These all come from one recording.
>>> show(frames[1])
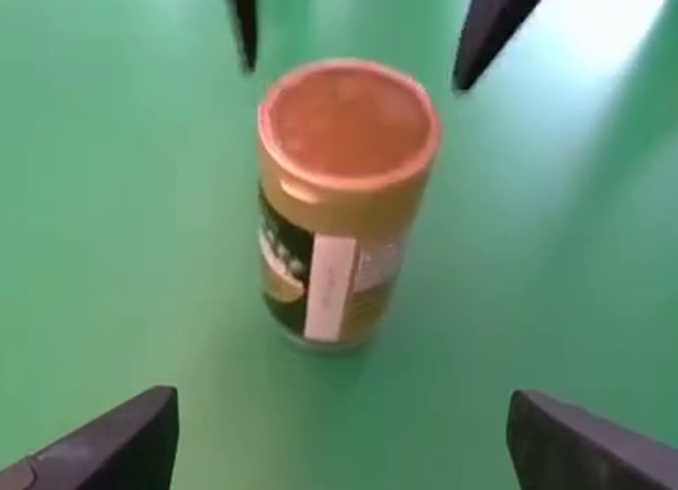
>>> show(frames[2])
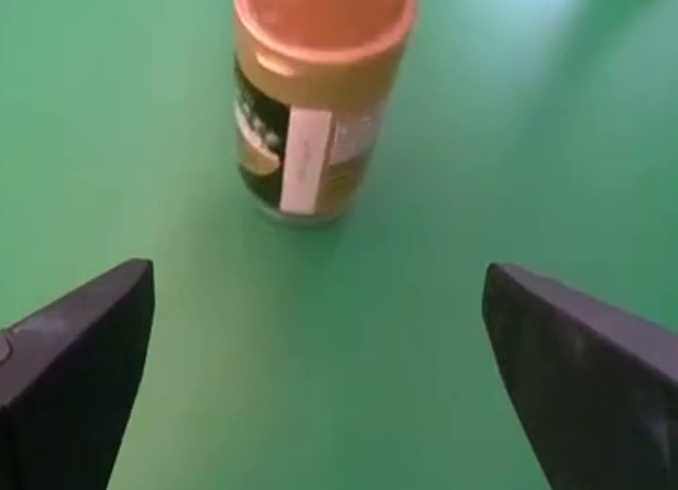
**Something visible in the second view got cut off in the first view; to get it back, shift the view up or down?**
down

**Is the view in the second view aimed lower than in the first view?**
yes

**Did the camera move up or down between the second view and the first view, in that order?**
up

